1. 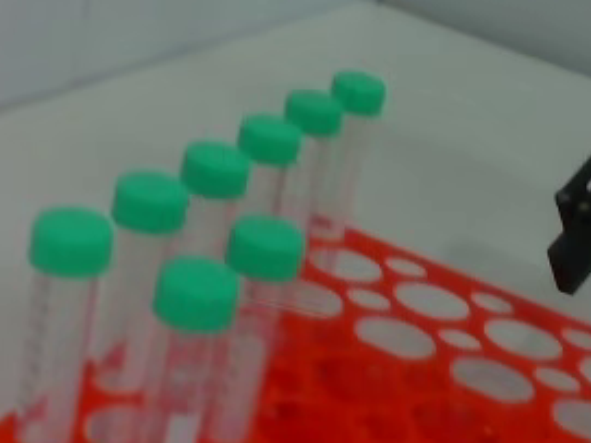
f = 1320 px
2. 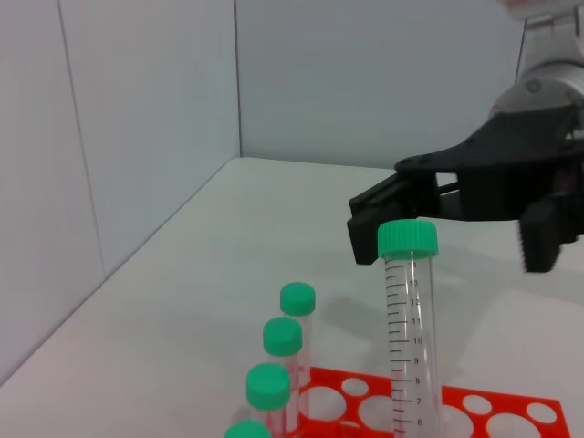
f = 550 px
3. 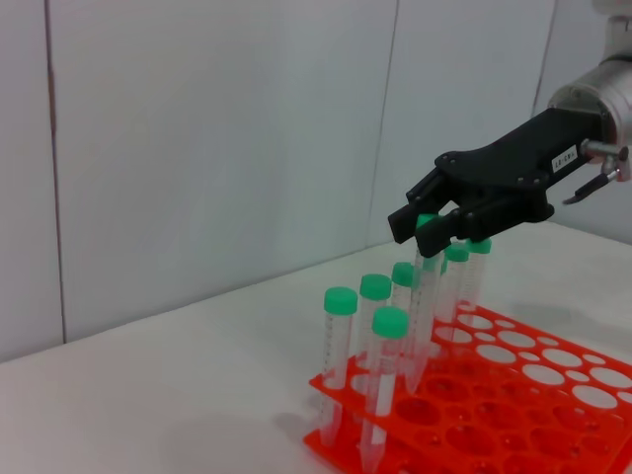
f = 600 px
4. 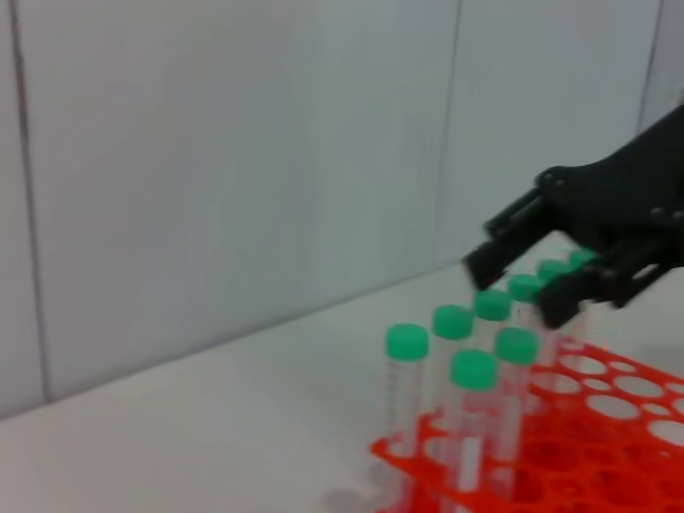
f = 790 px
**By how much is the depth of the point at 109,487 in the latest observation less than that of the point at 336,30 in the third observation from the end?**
304 millimetres.

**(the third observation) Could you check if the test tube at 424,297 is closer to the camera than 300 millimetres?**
No.

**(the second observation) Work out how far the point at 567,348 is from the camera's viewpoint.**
About 457 millimetres.

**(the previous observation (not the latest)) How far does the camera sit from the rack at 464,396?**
About 401 millimetres.

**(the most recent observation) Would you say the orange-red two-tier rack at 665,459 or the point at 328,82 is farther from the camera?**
The point at 328,82.

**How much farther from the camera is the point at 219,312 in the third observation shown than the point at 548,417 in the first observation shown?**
153 millimetres.

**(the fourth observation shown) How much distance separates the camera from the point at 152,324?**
About 561 millimetres.

